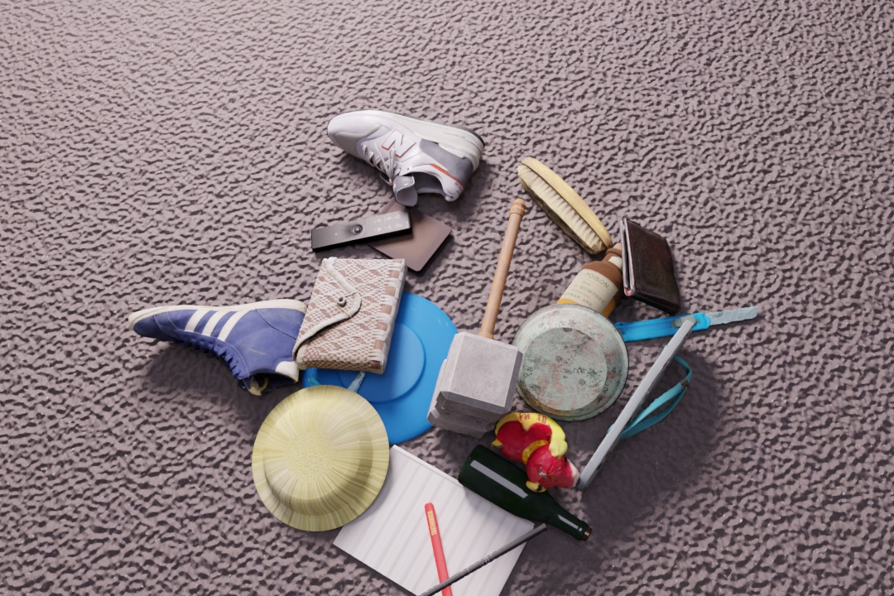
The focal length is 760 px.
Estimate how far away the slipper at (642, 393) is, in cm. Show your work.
Edges: (692, 317), (577, 489)
Physical span across the view ≈ 26.1 cm
Apparent span = √((692 - 577)² + (489 - 317)²) = 207 px
Depth = focal length × physical span / apparent span = 760 × 26.1 / 207 = 95.8 cm
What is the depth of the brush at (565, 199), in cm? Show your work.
Edges: (520, 162), (607, 249)
Physical span across the view ≈ 17.8 cm
Apparent span = √((607 - 520)² + (249 - 162)²) = 123 px
Depth = focal length × physical span / apparent span = 760 × 17.8 / 123 = 110.0 cm
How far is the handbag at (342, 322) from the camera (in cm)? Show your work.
Edges: (348, 258), (348, 370)
Physical span across the view ≈ 15.3 cm
Apparent span = 370 - 258 = 112 px
Depth = focal length × physical span / apparent span = 760 × 15.3 / 112 = 103.8 cm
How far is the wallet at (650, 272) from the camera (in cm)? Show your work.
Edges: (623, 217), (676, 313)
Physical span across the view ≈ 15.1 cm
Apparent span = √((676 - 623)² + (313 - 217)²) = 110 px
Depth = focal length × physical span / apparent span = 760 × 15.1 / 110 = 104.3 cm
